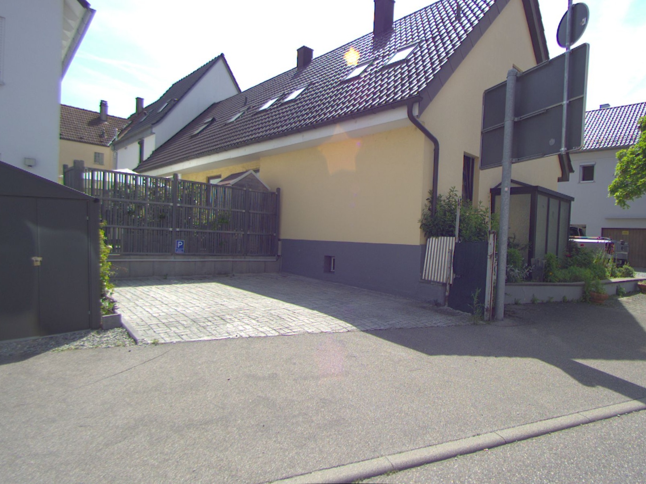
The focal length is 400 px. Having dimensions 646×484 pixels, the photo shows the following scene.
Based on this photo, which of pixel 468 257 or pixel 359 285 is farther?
pixel 359 285

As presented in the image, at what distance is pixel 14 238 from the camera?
4.79 metres

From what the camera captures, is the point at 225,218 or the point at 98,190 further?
the point at 225,218

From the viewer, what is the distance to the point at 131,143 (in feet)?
81.4

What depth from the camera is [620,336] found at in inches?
228

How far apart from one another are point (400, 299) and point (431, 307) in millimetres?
941

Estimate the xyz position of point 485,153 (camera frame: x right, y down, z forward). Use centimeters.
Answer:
(314, -164, 746)

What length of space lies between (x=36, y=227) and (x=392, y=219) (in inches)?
241

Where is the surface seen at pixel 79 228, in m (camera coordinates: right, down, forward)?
(-3.00, -0.16, 5.15)

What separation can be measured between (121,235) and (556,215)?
36.1ft

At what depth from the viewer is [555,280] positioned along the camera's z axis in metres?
8.57

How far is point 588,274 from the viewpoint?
8.71m

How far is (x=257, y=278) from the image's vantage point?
32.7 feet

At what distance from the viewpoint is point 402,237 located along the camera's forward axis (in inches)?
329

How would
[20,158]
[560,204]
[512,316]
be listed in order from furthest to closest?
1. [560,204]
2. [20,158]
3. [512,316]

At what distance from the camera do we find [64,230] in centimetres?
508

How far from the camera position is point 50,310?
197 inches

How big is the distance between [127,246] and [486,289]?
7.81m

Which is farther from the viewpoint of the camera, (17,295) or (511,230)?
(511,230)

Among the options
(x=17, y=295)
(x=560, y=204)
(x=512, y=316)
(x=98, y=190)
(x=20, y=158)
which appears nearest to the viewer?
(x=17, y=295)

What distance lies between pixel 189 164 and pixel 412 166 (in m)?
10.2

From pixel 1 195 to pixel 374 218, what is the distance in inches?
251

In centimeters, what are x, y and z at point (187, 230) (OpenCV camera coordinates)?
(-337, -29, 1024)
